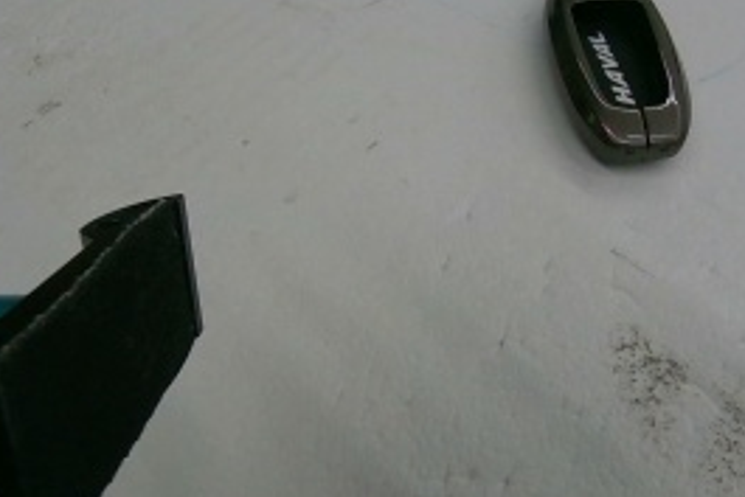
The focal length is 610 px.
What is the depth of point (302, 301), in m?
0.168
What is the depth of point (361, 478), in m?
0.138
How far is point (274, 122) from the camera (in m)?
0.214
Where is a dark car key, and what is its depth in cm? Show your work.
Position in the image: (622, 80)
Endpoints: (555, 47), (658, 20)
Size in the image = √((658 − 555)² + (47 − 20)²) = 106 px
Physical size ≈ 3.5 cm
Distance = focal length × physical size / size in the image = 610 × 3.5 / 106 = 20.1 cm
